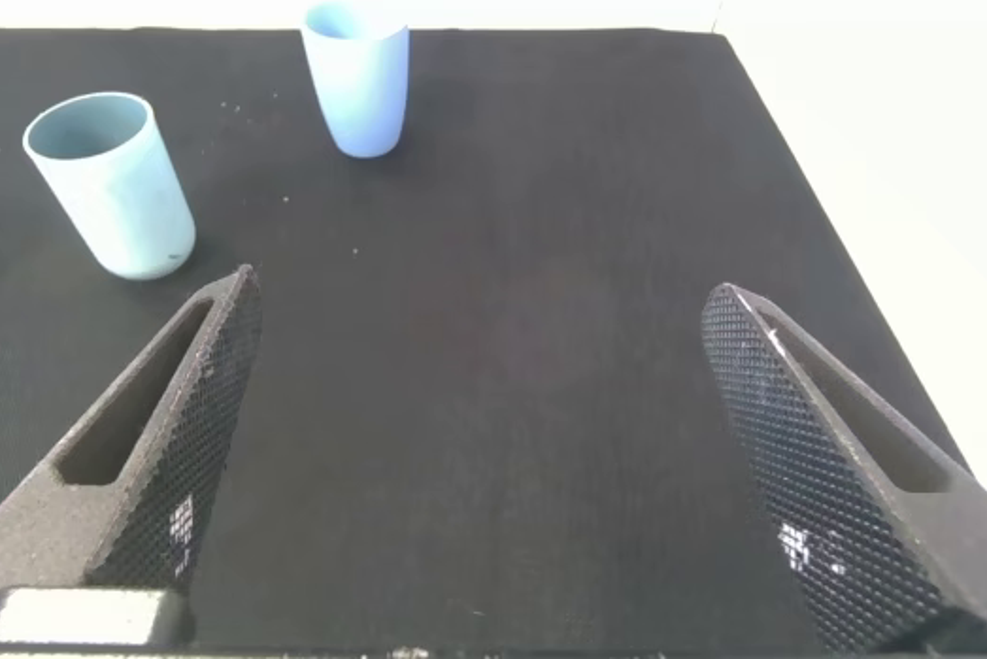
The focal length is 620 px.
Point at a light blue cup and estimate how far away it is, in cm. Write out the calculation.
Location: (357, 76)
Edge pixels: (312, 76), (408, 76)
Apparent span = 408 - 312 = 96 px
Actual span ~ 7.4 cm
Depth = focal length * actual span / apparent span = 620 * 7.4 / 96 = 47.8 cm
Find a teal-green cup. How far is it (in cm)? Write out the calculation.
Location: (114, 184)
Edge pixels: (70, 216), (166, 153)
Apparent span = sqrt((166 - 70)**2 + (216 - 153)**2) = 115 px
Actual span ~ 7.3 cm
Depth = focal length * actual span / apparent span = 620 * 7.3 / 115 = 39.4 cm
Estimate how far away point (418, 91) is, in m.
0.597
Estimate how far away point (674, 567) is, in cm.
33.3
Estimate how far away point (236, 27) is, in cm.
68.7
